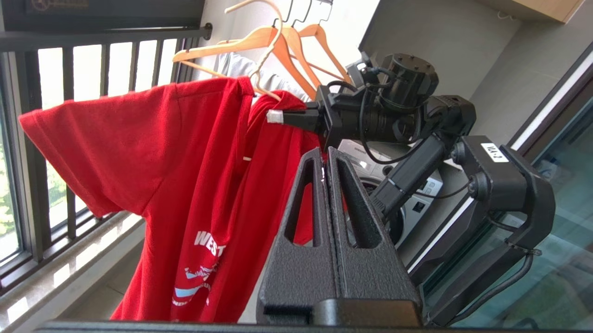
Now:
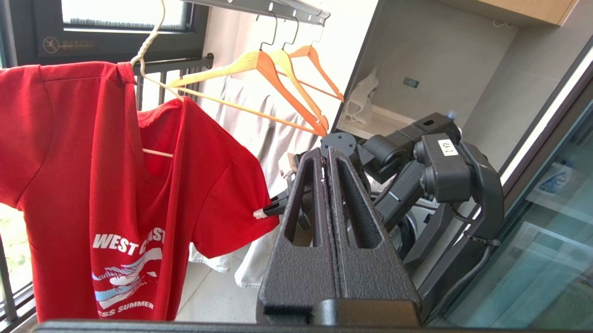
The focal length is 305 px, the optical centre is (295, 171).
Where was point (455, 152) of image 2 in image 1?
[504, 159]
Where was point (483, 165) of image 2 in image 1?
[536, 175]
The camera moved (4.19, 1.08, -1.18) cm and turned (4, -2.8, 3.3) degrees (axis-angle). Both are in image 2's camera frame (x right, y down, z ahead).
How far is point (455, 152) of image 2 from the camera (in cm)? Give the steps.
In image 1: (504, 159)
Lens distortion: small
With the camera's turn undone = (504, 159) rotated by (-4, 2.8, -3.3) degrees = (526, 167)
Disparity in x = 526 − 455 = 71 px
Pixels from centre = 526 − 295 = 231 px
Depth = (focal length × move right − pixels from centre × move ahead) / disparity = (305 × 4.19 − 231 × (-1.18)) / 71 = (1277.95 − (-272.58)) / 71 = 1550.53 / 71 = 21.8 cm
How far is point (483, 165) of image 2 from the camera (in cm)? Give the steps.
In image 1: (536, 175)
Lens distortion: small
With the camera's turn undone = (536, 175) rotated by (-4, 2.8, -3.3) degrees = (562, 182)
Disparity in x = 562 − 483 = 79 px
Pixels from centre = 562 − 295 = 267 px
Depth = (focal length × move right − pixels from centre × move ahead) / disparity = (305 × 4.19 − 267 × (-1.18)) / 79 = (1277.95 − (-315.06)) / 79 = 1593.01 / 79 = 20.2 cm
